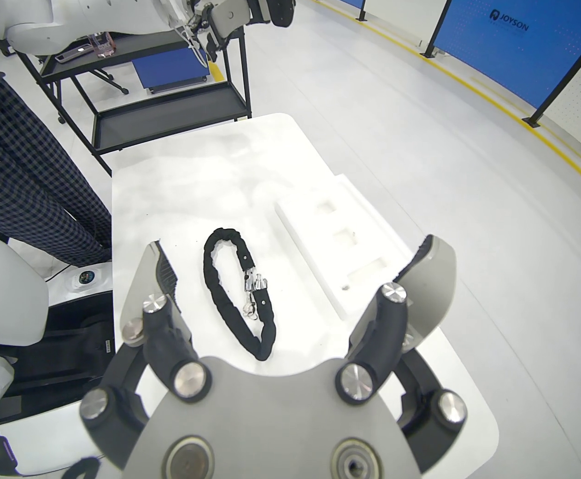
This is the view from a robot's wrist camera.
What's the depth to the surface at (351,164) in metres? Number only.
1.57
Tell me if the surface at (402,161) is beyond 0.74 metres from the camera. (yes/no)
yes
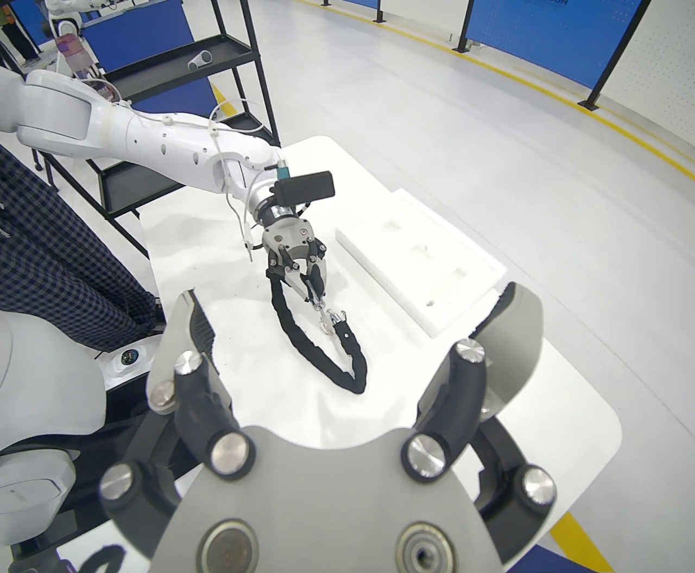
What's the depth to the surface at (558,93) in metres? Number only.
2.16
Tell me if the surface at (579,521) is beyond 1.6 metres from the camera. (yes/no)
no
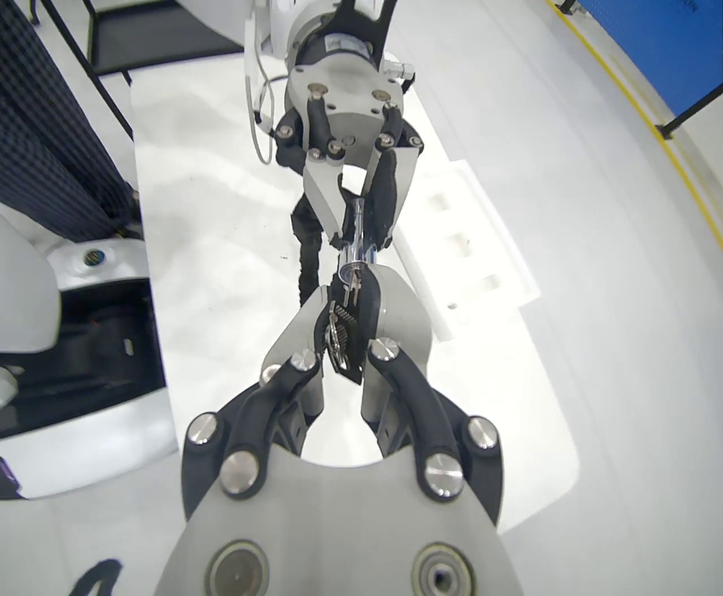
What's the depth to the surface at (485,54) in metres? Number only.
1.75
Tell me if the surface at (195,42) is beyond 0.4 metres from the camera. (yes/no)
yes
